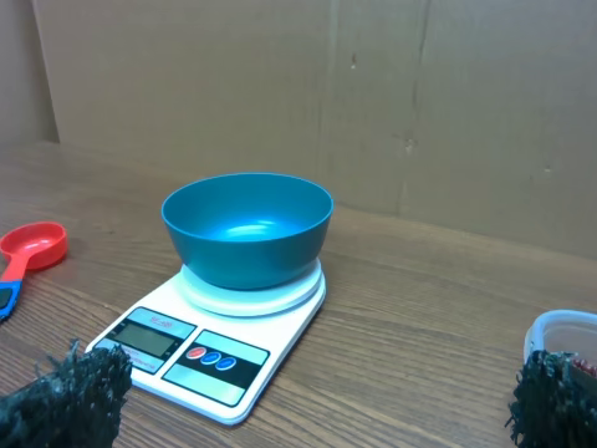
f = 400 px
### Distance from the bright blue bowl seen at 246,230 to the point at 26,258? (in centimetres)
Looks like 24 cm.

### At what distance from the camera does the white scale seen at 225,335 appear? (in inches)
Looks like 14 in.

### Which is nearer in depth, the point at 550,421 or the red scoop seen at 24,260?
That would be the point at 550,421.

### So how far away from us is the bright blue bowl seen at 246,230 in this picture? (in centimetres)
47 cm or so.

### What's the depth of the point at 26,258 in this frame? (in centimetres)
Close to 46 cm.

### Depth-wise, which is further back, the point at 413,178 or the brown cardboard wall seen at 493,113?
The point at 413,178, it's more distant.

